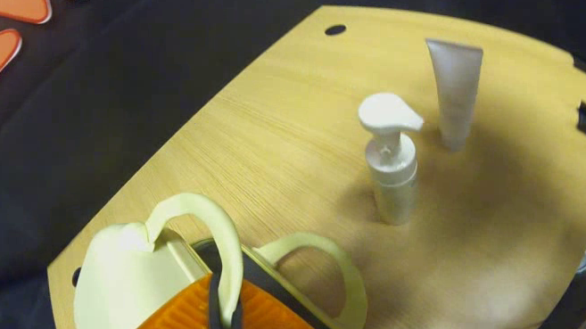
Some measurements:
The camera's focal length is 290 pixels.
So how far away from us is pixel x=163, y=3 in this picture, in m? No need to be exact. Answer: 0.37
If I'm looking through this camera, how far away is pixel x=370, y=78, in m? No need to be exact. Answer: 0.43
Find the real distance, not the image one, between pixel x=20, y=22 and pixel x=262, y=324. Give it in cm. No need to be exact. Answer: 51
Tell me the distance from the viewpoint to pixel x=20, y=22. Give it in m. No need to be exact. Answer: 0.22
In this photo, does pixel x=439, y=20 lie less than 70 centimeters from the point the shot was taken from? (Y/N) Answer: Y
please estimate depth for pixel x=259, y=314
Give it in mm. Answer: 102
